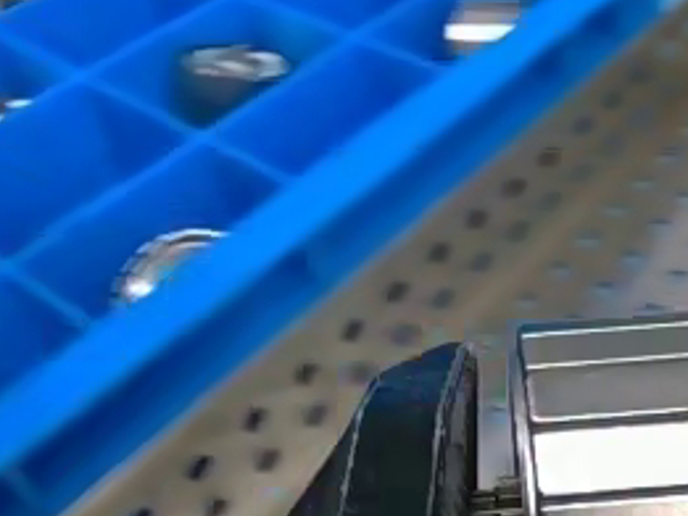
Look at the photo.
In the real scene, pixel (x=98, y=56) and pixel (x=330, y=67) are separated by 3.8 inches, point to point.
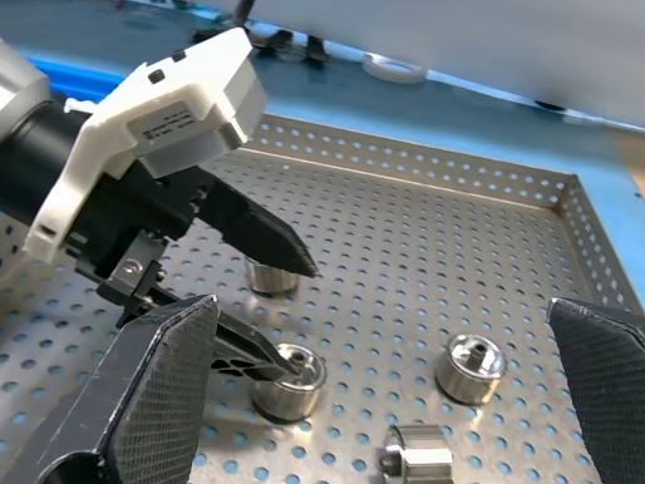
In the real scene, pixel (x=384, y=408) and pixel (x=394, y=52) are separated by 23.0 inches, point to point.
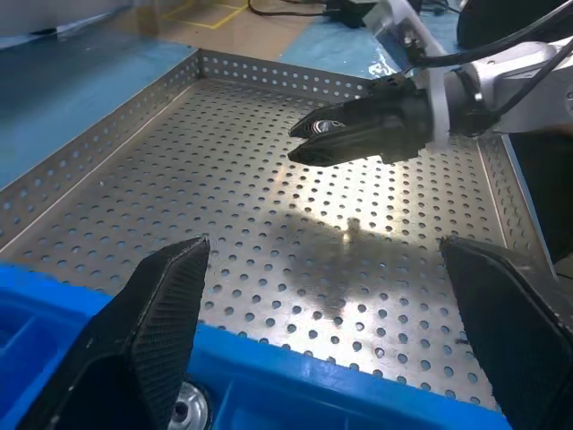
In the real scene, pixel (x=184, y=83) and pixel (x=416, y=391) are separated by 17.9 inches, point to point.
